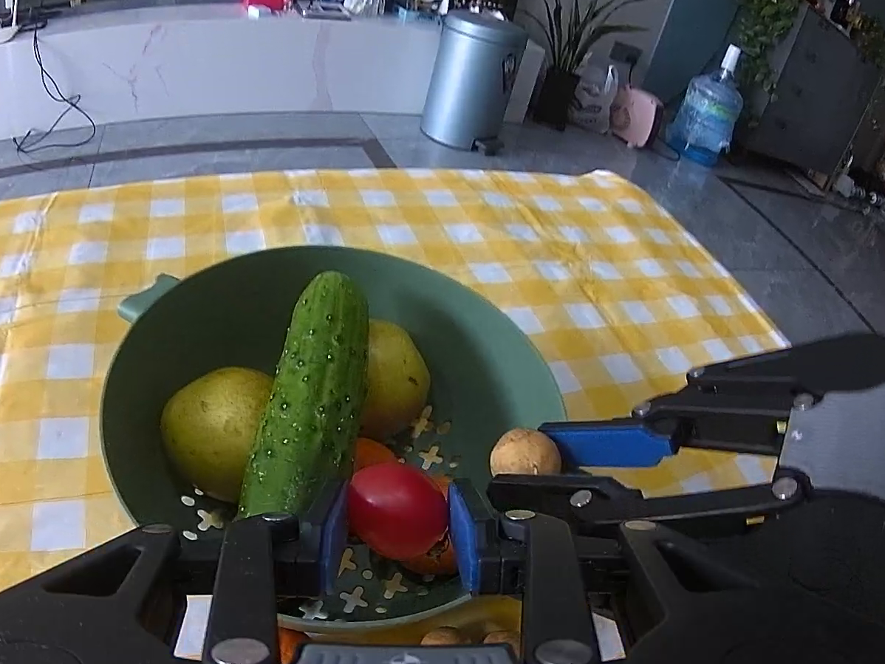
Q1. Measure the width of the red tomato near column 394, row 507 from the image. Roughly is fine.
A1. 3 cm

Q2. If I'm looking through this camera, how far away is the small round brown fruit near column 521, row 450? Roughly is fine.
A2. 19 cm

Q3. camera to the bumpy green cucumber near column 304, row 443 distance pls
Roughly is fine.
A3. 19 cm

Q4. Give me the direct distance from the bumpy green cucumber near column 304, row 443 to the green bowl near column 226, row 313. Roughly is fine.
A4. 10 cm

